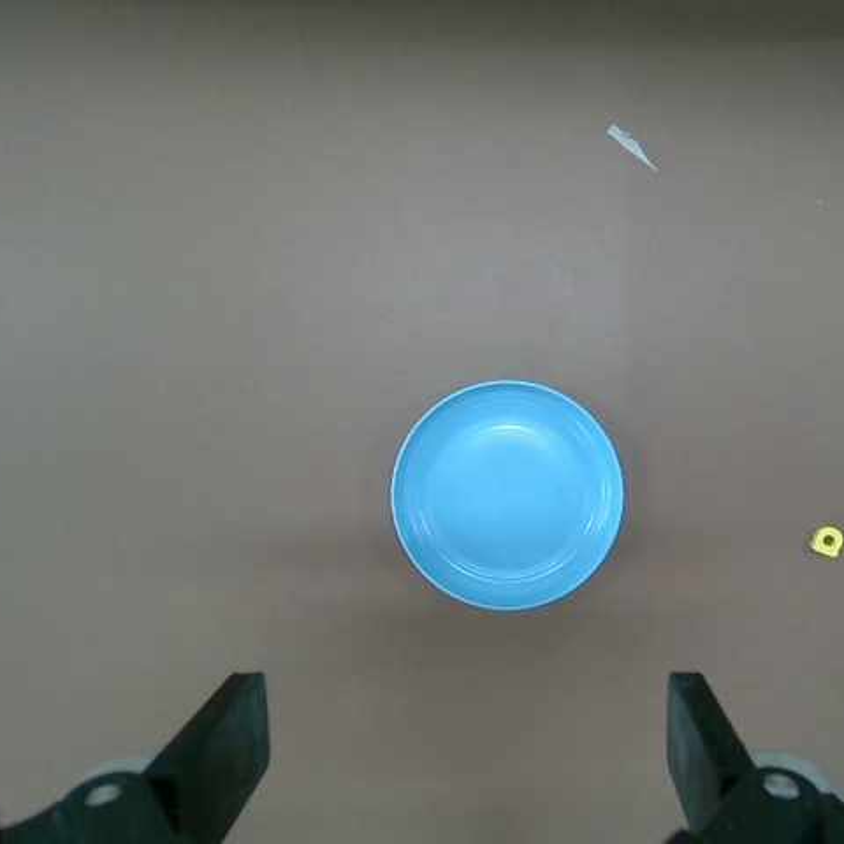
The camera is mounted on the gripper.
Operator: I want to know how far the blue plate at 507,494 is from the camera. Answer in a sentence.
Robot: From the viewpoint of this photo, the blue plate at 507,494 is 59.7 centimetres away.
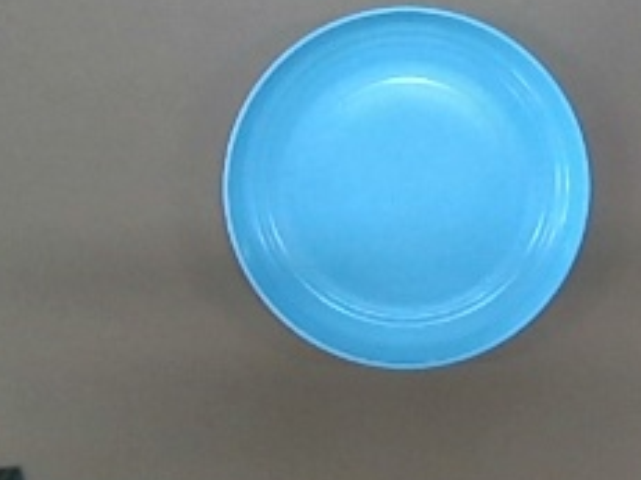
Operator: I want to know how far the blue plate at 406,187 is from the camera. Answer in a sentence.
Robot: From the viewpoint of this photo, the blue plate at 406,187 is 59.7 centimetres away.
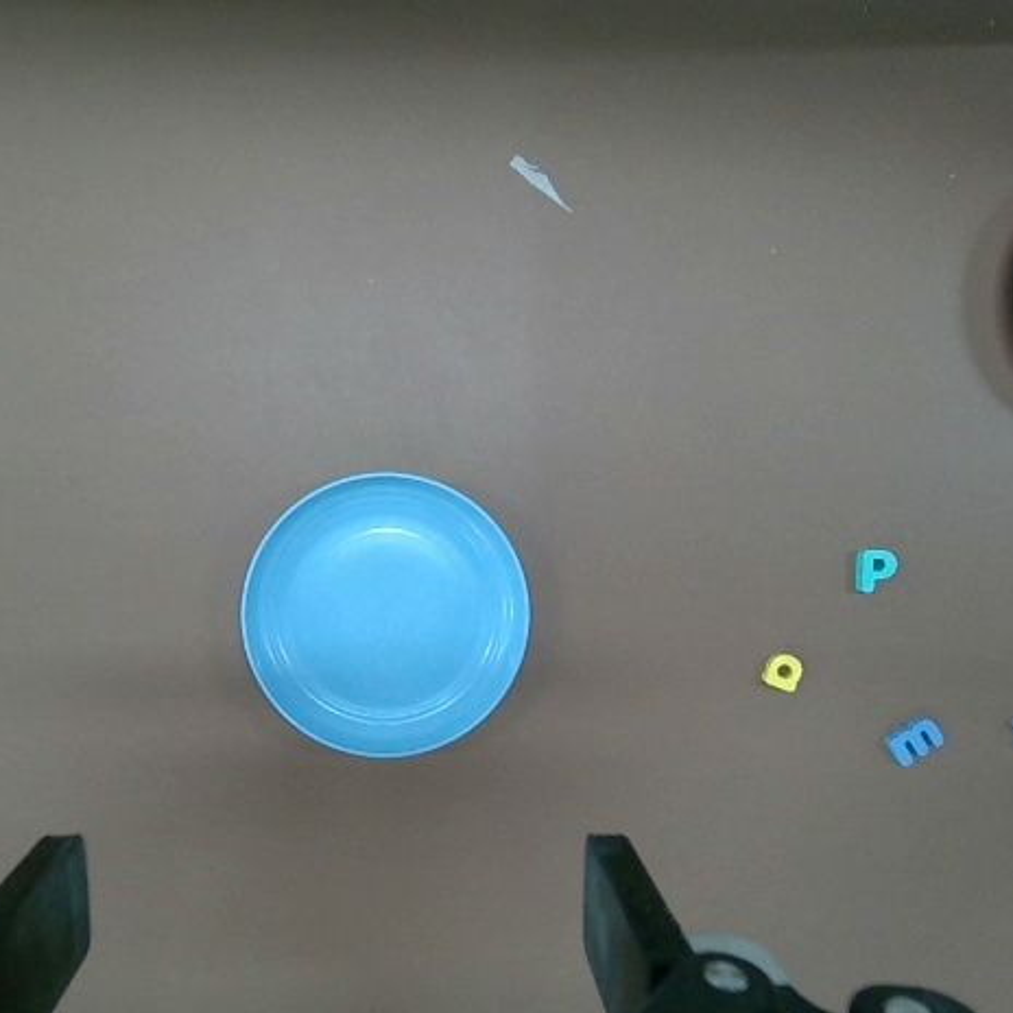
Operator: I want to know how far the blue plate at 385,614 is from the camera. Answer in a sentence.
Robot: From the viewpoint of this photo, the blue plate at 385,614 is 59.7 centimetres away.
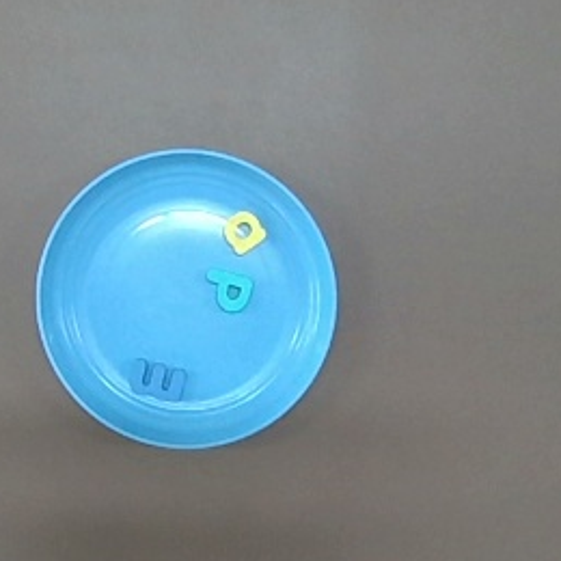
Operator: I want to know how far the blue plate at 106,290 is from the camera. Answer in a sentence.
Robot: From the viewpoint of this photo, the blue plate at 106,290 is 56.3 centimetres away.
